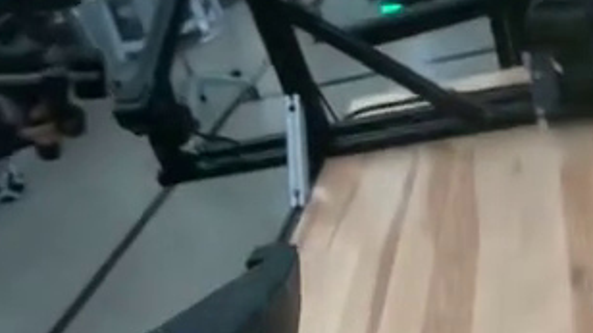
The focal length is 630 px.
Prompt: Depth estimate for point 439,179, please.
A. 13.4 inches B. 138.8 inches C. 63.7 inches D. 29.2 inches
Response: D

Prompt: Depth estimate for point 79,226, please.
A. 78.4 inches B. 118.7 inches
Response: B

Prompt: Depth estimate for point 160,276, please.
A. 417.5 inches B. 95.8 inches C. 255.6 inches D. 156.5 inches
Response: B

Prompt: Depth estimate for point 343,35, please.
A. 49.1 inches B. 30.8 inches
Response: B

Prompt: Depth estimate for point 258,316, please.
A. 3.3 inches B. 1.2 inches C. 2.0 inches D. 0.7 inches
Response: A

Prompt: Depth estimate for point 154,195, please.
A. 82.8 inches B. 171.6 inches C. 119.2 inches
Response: C

